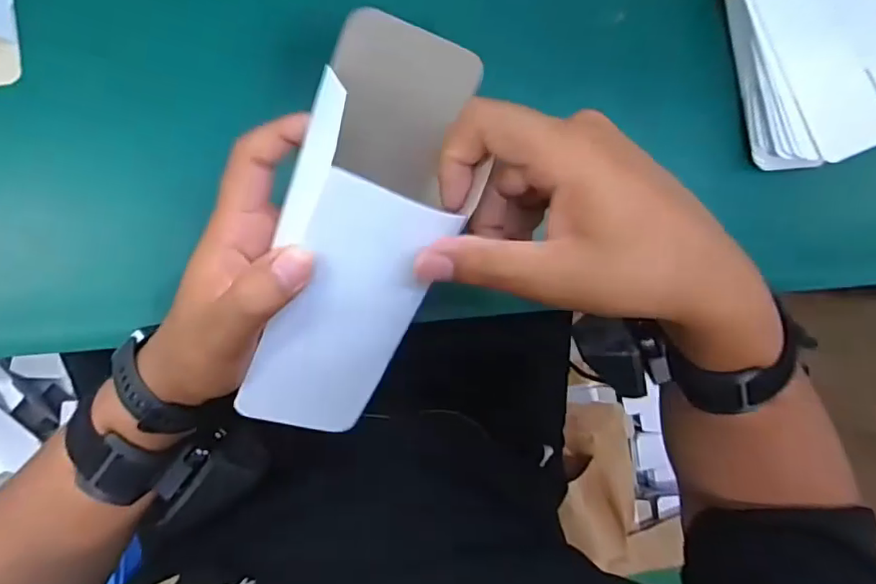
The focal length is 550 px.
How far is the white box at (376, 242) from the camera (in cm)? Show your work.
Edge pixels: (429, 31), (309, 429)
Actual size ≈ 18.8 cm
Size in pixels = √((429 - 309)² + (429 - 31)²) = 416 px
Depth = focal length · actual size / size in pixels = 550 · 18.8 / 416 = 24.9 cm
